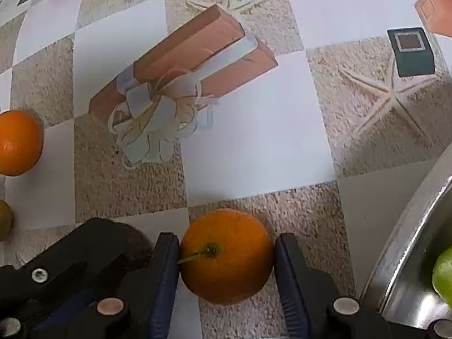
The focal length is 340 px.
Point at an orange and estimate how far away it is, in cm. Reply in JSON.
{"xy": [226, 261], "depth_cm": 11.3}
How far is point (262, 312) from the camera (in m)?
0.129
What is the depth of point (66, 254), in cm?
10.6
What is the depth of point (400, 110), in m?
0.134
